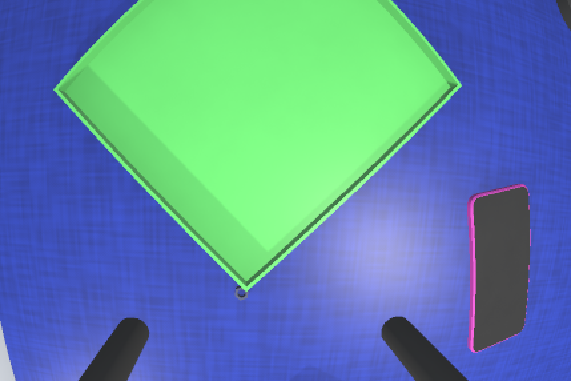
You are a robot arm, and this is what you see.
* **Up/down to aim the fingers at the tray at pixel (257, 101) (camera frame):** up
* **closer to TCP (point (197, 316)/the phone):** point (197, 316)
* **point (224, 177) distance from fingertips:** 153 mm
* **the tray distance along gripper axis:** 144 mm
